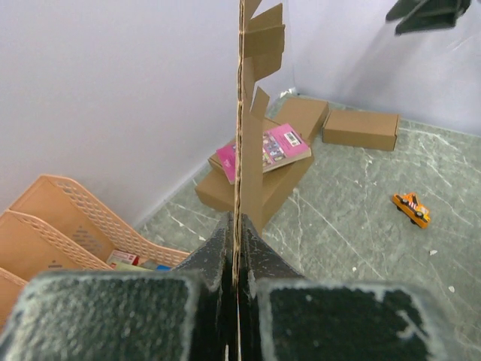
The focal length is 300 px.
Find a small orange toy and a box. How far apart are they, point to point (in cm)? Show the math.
Small orange toy: at (408, 203), depth: about 61.4 cm
Box: at (366, 129), depth: about 74.9 cm
Gap in the image plane: about 18.2 cm
Depth gap = 74.9 - 61.4 = 13.5 cm
Distance = sqrt(gap in the image plane^2 + depth gap^2) = sqrt(18.2^2 + 13.5^2) = 22.7 cm
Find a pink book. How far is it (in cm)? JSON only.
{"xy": [284, 148], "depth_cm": 68.9}
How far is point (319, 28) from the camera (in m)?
0.853
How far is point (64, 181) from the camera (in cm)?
50.8
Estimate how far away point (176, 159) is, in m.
0.805
